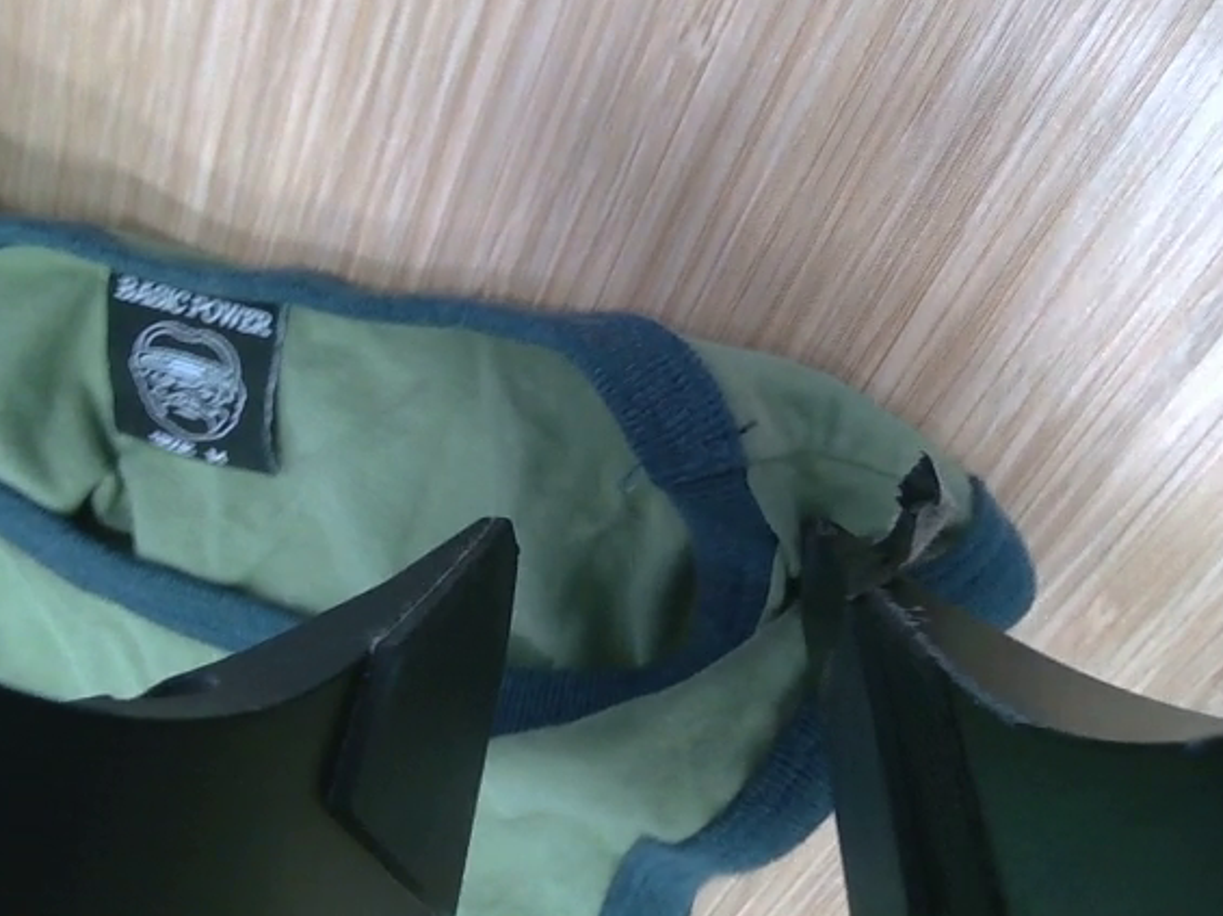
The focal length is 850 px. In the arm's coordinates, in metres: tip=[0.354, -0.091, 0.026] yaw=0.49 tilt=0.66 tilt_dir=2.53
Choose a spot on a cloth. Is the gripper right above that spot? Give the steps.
Cloth: pixel (654, 462)
Where the gripper would land: (668, 532)
Offset right in the image ≈ 0.000 m
Offset up in the image ≈ 0.016 m
Image right, in the arm's axes = (cos(yaw), sin(yaw)) = (cos(0.49), sin(0.49)) = (0.882, 0.471)
Image up, in the arm's axes = (-sin(yaw), cos(yaw)) = (-0.471, 0.882)
Move = offset right × image right + offset up × image up = 0.000 × (0.882, 0.471) + 0.016 × (-0.471, 0.882) = (-0.008, 0.014) m
Target = tip + move = (0.354, -0.091) + (-0.008, 0.014) = (0.346, -0.077) m
Length of the move = √((-0.008)² + 0.014²) = 0.016 m
Lined up (within 0.02 m)? 0.016 < 0.02, so yes
